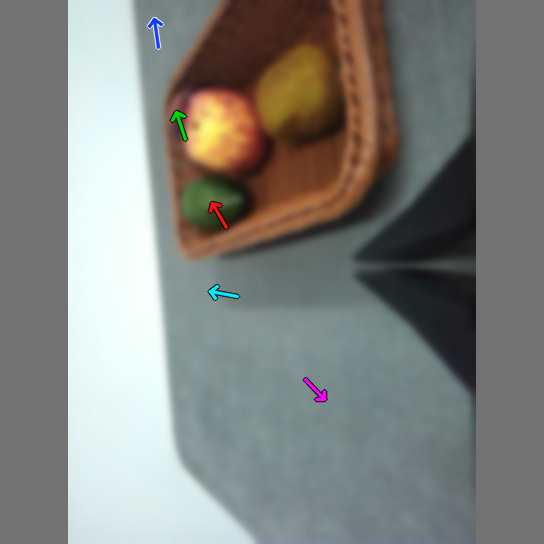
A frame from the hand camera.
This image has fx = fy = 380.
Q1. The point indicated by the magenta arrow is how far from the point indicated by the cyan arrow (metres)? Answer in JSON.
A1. {"estimate_m": 0.242}

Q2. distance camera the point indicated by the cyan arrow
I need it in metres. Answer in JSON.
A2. {"estimate_m": 0.521}

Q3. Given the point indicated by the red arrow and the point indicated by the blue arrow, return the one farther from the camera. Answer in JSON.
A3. {"estimate": "point indicated by the blue arrow"}

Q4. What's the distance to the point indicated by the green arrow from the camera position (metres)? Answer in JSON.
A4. {"estimate_m": 0.383}

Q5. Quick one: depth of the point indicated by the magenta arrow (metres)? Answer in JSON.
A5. {"estimate_m": 0.330}

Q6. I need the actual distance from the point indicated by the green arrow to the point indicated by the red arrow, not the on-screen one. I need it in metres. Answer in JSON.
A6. {"estimate_m": 0.102}

